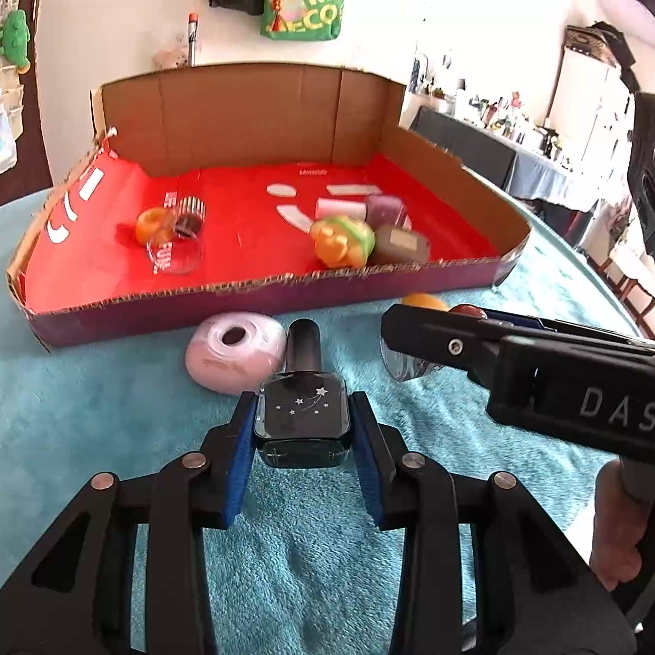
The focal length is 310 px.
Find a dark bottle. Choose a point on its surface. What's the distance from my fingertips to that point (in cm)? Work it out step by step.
Where the fingertips would meet: at (301, 403), depth ≈ 13.1 cm
Dark bottle: at (303, 410), depth ≈ 10.7 cm
Forward = object depth - fingertip depth = 10.7 - 13.1 = -2.4 cm
Right of the fingertips ≈ 0.1 cm
Down from the fingertips ≈ -0.4 cm
Straight-line distance = √(forward² + right² + down²) = √((-2.4)² + 0.1² + (-0.4)²) = 2.4 cm
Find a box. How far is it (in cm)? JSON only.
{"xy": [221, 130], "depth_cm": 30.9}
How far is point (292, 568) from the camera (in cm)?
10.0
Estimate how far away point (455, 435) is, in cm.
14.8
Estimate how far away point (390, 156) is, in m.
0.354
